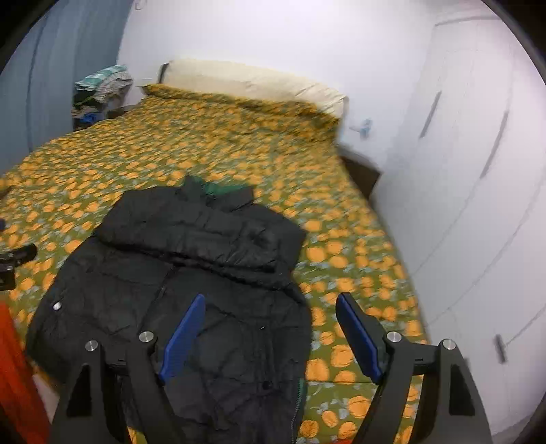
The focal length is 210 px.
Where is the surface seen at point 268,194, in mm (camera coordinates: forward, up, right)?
(666, 130, -2)

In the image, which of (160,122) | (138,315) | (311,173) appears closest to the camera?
(138,315)

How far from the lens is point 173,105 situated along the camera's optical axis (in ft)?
4.152

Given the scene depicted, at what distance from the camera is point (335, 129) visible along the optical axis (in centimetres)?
141.4

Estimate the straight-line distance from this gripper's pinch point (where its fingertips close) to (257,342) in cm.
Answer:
19.4

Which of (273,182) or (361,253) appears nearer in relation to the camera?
(361,253)

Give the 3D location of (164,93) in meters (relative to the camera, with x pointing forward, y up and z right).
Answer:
(1.293, 1.185, -0.866)

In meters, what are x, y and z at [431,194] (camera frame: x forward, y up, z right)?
(1.090, 0.279, 1.117)

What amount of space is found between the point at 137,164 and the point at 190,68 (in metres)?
1.327

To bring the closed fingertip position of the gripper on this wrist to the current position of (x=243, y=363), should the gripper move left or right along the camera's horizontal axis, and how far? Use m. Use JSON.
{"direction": "left", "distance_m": 0.035}

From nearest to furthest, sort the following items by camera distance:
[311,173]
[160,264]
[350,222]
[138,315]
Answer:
[138,315] → [160,264] → [350,222] → [311,173]

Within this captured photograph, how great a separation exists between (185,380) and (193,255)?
23.0cm

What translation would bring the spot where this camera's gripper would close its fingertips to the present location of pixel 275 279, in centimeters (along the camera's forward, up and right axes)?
(26.1, -4.7, 1.3)

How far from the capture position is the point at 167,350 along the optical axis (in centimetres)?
6.8

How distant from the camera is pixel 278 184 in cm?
75.8

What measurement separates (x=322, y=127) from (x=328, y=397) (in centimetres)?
161.4

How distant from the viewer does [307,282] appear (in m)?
0.434

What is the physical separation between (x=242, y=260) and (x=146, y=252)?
19.4 centimetres

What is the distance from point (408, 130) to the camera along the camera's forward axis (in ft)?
4.590

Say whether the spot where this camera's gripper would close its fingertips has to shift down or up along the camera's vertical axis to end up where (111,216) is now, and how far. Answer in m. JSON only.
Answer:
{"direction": "up", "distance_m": 0.080}

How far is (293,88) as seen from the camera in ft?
4.439

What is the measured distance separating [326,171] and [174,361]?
106.2 cm

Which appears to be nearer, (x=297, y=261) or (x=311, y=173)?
(x=297, y=261)

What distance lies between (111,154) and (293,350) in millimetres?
972

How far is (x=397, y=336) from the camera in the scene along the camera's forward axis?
7.2 cm

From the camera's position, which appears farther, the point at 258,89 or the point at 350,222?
the point at 258,89

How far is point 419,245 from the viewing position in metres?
1.134
